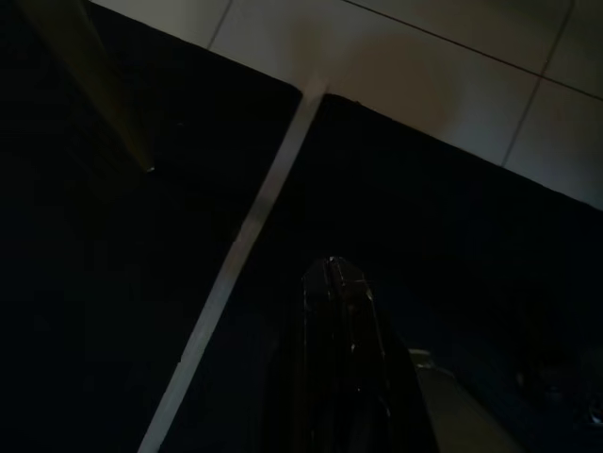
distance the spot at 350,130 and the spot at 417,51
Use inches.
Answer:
7.8
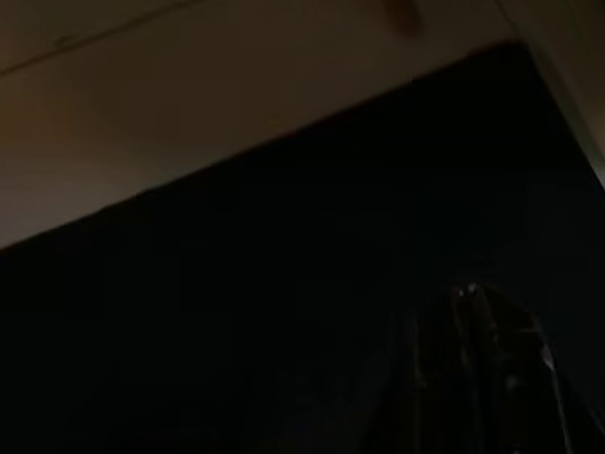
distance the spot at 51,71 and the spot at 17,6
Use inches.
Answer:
3.8
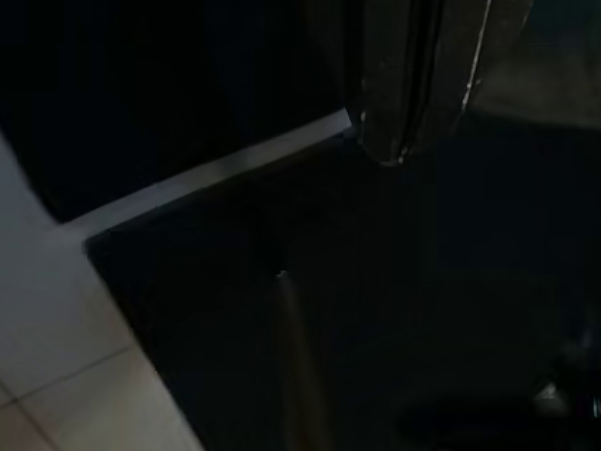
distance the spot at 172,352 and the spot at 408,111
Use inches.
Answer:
36.7
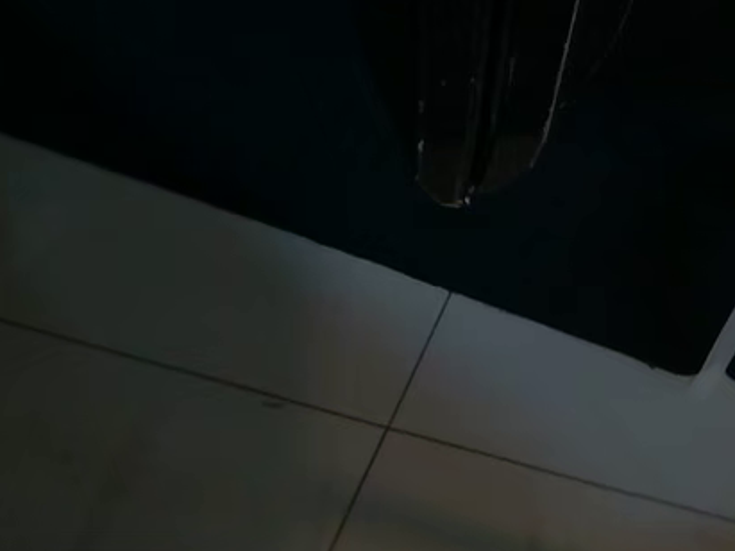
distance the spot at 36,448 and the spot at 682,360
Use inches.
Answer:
30.3
